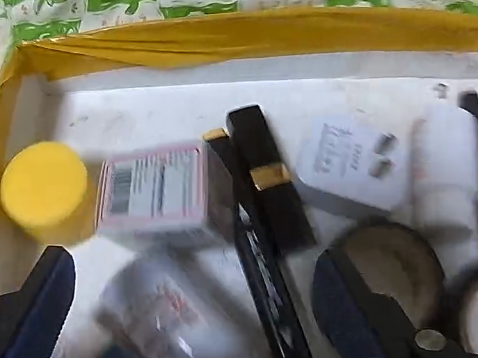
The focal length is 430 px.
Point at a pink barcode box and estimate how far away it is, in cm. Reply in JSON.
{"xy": [156, 192], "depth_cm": 16.1}
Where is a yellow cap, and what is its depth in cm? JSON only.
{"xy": [43, 192], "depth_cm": 17.0}
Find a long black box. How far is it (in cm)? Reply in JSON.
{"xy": [271, 251], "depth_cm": 17.2}
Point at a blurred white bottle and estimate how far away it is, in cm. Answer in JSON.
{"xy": [188, 321], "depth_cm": 14.0}
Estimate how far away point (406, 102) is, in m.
0.221
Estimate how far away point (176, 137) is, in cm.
21.7
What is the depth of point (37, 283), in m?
0.091
